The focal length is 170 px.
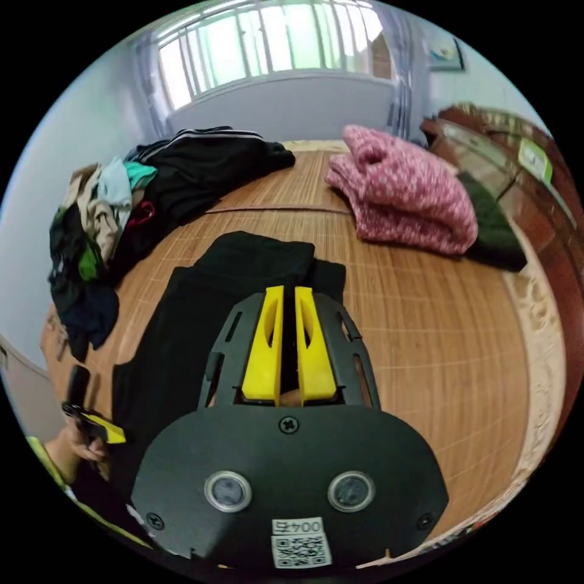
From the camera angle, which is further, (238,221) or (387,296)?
(238,221)

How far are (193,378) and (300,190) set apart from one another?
0.452m

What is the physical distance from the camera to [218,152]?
35.5cm

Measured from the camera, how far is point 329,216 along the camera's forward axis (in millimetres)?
325

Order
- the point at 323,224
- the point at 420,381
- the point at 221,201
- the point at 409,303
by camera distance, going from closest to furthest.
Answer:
the point at 420,381 < the point at 409,303 < the point at 323,224 < the point at 221,201

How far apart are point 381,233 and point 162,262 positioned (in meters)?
0.445

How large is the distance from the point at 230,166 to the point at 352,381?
55.3 cm

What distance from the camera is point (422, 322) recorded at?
20.3cm

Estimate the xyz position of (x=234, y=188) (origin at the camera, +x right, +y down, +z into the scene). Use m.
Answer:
(-0.176, -0.326, 0.432)

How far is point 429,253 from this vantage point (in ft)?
0.874

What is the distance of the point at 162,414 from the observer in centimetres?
14.7

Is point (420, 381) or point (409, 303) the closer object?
point (420, 381)

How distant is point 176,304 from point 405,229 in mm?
387

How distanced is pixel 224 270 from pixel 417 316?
0.291 meters

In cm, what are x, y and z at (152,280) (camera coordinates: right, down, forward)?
(-29.7, -3.6, 28.5)

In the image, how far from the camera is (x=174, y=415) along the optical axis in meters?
0.147

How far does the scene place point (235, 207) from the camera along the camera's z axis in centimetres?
37.2

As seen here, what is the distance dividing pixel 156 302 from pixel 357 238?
389 mm

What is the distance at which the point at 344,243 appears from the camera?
28.5cm

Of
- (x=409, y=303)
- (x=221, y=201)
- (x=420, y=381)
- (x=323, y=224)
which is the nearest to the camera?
(x=420, y=381)

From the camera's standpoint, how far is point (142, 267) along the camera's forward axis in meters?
0.312

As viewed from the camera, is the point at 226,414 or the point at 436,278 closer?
the point at 226,414

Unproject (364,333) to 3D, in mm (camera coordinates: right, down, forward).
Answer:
(90, 46, 204)
